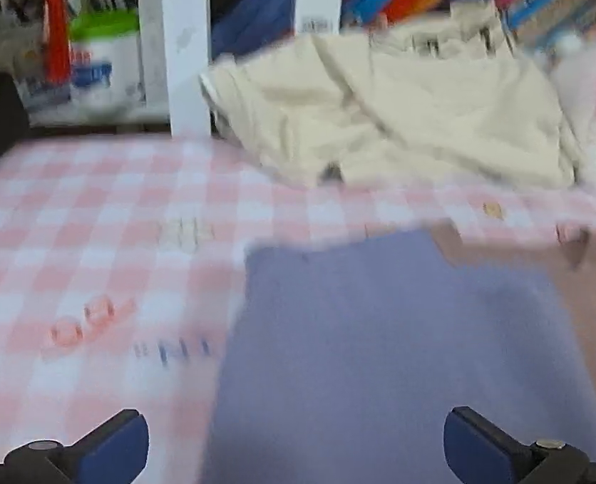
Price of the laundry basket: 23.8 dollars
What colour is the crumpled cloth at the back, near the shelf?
The crumpled cloth at the back is cream.

From this vantage point, how far off is the pink checked tablecloth at x=68, y=252 (cm)?
33.7

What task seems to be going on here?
The gripper seems to be handling or folding clothes or cloths, though the exact step isn't clear.

How far is the surface at x=581, y=197 from where the picture was taken (cm)?
43.9

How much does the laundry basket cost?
23.8 dollars

Judging from the image, how far is the surface at x=475, y=271 from the pink checked tablecloth at x=68, y=252 (cm)?
26.5

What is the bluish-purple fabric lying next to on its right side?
It is lying next to a brownish piece of fabric, which it partly overlaps.

